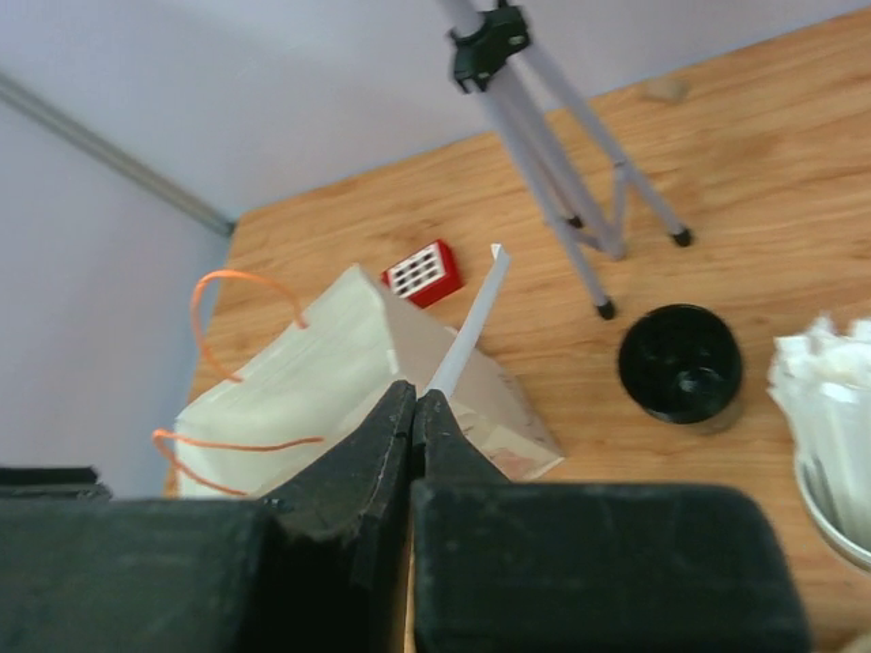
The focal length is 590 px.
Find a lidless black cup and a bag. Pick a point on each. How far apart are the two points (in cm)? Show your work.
Lidless black cup: pixel (681, 359), depth ≈ 50.1 cm
Bag: pixel (271, 418), depth ≈ 53.0 cm
Offset in the image plane ≈ 36.5 cm
Depth offset = 53.0 - 50.1 = 2.9 cm
Straight-line distance = √(offset in the image plane² + depth offset²) = √(36.5² + 2.9²) = 36.6 cm
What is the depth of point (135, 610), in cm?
3.0
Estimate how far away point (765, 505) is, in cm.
47.2
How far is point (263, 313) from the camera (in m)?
0.939
